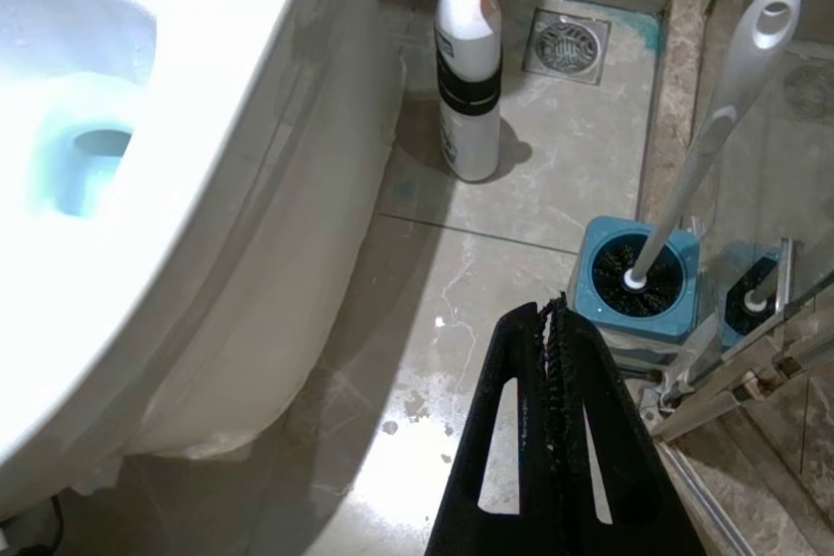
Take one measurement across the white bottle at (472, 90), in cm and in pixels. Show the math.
Real span ≈ 5.8 cm
Edges: (438, 90), (500, 90)
Span in pixels = 500 − 438 = 62 px
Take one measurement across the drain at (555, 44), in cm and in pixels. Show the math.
Real span ≈ 9.4 cm
Edges: (528, 39), (603, 54)
Span in pixels = √((603 − 528)² + (54 − 39)²) = 76 px
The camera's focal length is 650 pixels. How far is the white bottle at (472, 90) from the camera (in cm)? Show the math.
Distance = focal length × real span / span in pixels = 650 × 5.8 / 62 = 60.8 cm
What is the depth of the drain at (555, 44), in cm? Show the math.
Distance = focal length × real span / span in pixels = 650 × 9.4 / 76 = 80.4 cm
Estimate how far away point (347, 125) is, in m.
0.62
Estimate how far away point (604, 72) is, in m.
0.79
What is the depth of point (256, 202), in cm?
35.4
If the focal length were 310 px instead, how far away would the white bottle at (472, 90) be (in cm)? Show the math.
Distance = focal length × real span / span in pixels = 310 × 5.8 / 62 = 29.0 cm
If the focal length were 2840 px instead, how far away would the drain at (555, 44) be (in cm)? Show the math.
Distance = focal length × real span / span in pixels = 2840 × 9.4 / 76 = 351.3 cm
